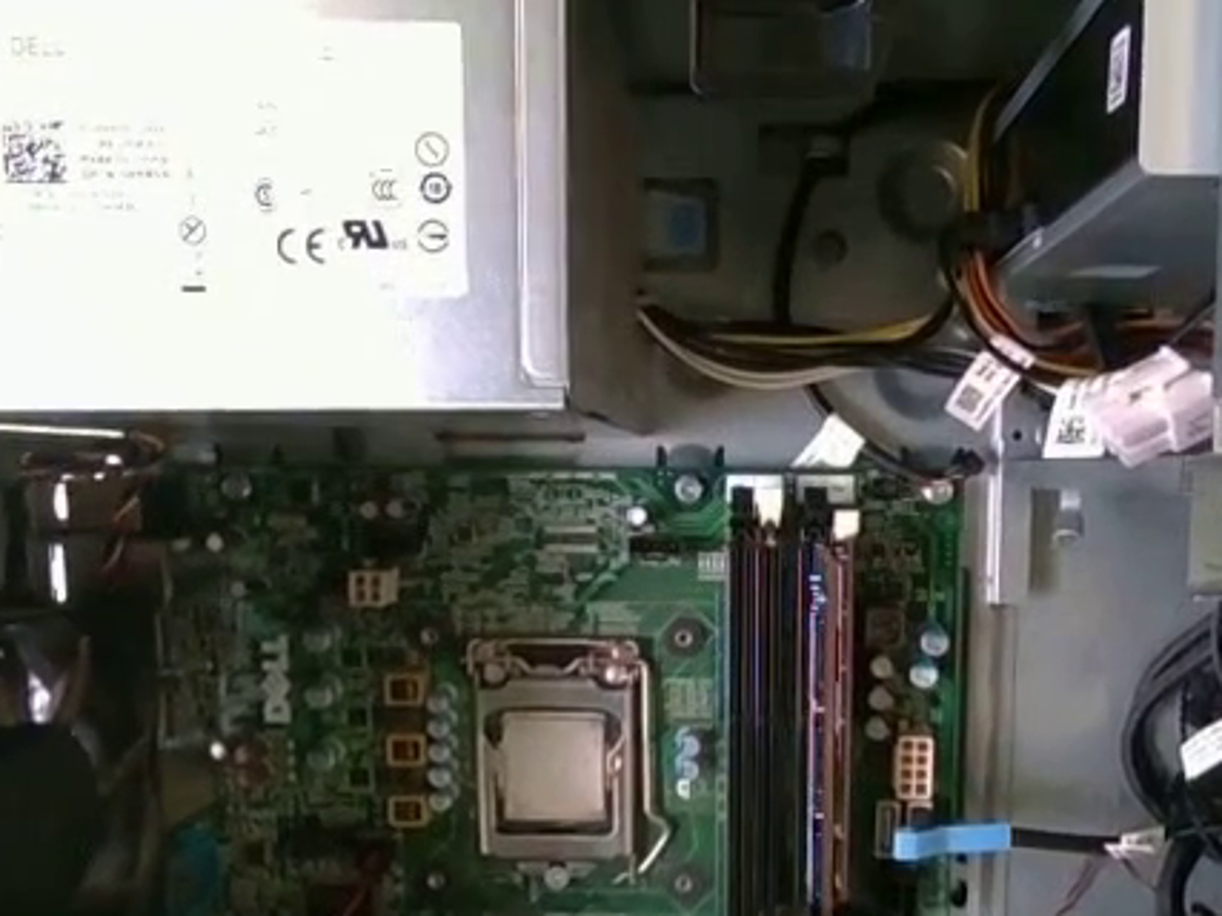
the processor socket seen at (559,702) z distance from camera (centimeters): 33
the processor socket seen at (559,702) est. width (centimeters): 5
